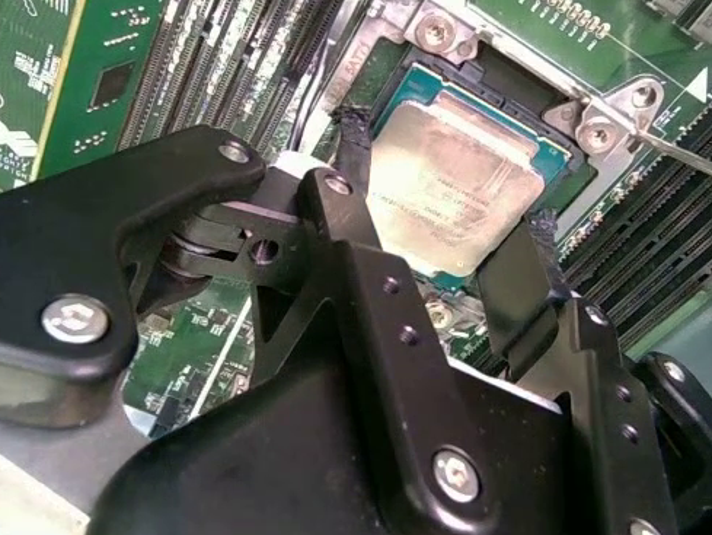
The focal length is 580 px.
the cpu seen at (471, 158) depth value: 13.9 cm
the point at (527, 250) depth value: 13.6 cm
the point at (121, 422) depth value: 6.7 cm
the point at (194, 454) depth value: 5.9 cm
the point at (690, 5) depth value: 11.5 cm
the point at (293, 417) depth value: 6.8 cm
